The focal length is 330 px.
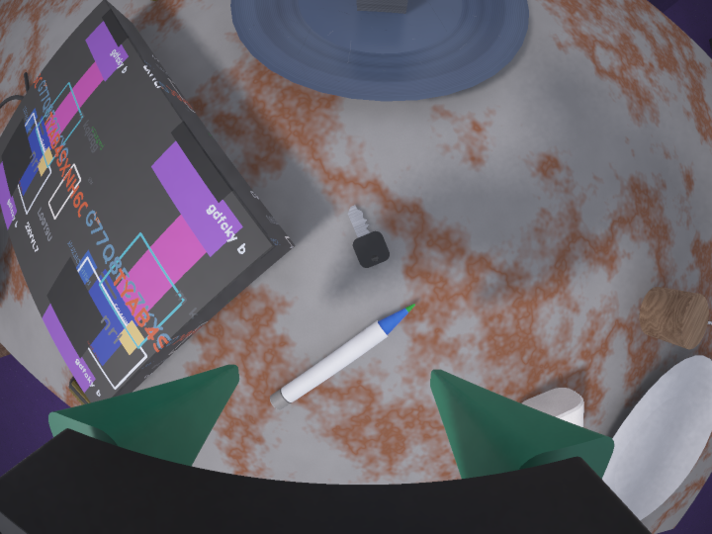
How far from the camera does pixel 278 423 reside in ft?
0.66

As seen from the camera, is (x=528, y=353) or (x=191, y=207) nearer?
(x=191, y=207)

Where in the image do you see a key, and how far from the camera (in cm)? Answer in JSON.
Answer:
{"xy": [367, 240], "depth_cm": 18.7}

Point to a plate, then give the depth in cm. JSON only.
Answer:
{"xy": [663, 437], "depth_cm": 18.7}

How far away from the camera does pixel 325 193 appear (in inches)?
7.45

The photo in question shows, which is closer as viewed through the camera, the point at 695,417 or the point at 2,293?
the point at 695,417

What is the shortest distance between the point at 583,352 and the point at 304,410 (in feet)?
0.65

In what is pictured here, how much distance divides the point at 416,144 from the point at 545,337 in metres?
0.15

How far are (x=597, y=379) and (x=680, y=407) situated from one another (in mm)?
140

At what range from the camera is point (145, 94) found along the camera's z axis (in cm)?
14.5

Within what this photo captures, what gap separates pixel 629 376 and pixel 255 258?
281 mm

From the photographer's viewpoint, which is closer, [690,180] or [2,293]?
[690,180]

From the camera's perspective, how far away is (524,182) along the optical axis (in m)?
0.18

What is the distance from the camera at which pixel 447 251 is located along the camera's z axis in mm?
189

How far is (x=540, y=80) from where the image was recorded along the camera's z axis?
178 mm

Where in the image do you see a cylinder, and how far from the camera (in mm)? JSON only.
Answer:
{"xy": [674, 316], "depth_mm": 147}

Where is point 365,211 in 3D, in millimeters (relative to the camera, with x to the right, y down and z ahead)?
(5, -32, 189)

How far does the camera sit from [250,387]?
0.20m

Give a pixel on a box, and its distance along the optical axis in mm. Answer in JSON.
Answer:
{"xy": [125, 209], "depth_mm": 149}

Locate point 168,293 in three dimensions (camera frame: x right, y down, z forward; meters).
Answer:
(-0.096, 0.013, 0.151)

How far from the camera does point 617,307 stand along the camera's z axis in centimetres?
18.6

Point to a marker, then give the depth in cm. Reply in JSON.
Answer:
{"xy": [337, 360], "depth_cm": 18.4}
